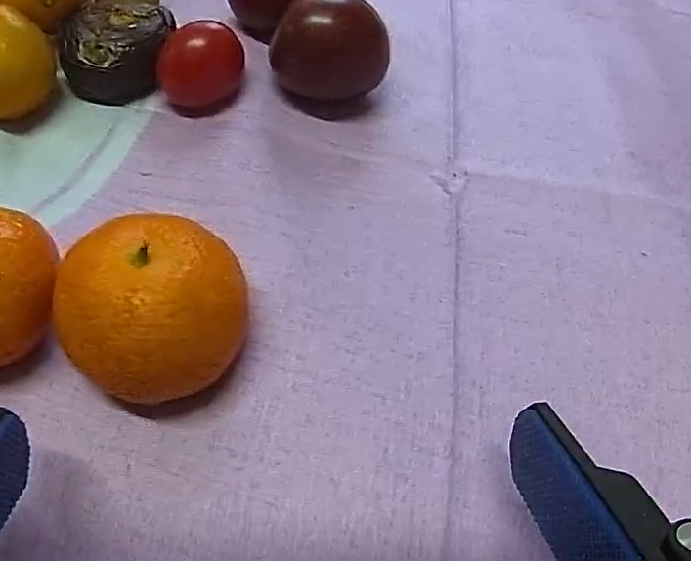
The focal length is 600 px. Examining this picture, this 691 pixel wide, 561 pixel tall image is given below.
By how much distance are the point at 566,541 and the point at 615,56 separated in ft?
0.755

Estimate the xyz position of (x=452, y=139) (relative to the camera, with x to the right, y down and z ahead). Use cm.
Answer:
(3.7, -4.7, 19.9)

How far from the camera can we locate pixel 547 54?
239mm

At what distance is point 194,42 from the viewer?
181mm

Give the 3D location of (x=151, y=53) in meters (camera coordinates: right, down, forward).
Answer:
(-0.066, -0.078, 0.190)

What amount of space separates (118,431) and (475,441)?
0.083 meters

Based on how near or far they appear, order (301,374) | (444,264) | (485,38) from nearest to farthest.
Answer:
(301,374), (444,264), (485,38)

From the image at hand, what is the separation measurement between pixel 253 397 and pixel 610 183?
0.140m

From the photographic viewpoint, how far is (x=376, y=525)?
0.123m

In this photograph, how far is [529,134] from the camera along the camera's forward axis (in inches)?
8.07

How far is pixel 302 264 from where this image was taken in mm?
162

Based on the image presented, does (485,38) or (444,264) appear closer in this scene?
(444,264)

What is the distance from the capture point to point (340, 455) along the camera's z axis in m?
0.132

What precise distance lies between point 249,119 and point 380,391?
10.4 cm

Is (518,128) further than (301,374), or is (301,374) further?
(518,128)

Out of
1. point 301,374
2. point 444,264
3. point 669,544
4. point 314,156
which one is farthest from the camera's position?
point 314,156

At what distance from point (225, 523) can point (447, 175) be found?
0.404 ft

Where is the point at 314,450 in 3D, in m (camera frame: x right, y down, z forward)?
(-0.006, 0.038, 0.132)

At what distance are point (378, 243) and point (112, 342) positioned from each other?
82mm

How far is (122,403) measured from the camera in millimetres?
133

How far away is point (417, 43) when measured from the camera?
0.234 meters

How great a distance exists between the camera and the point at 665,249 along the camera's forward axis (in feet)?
0.587
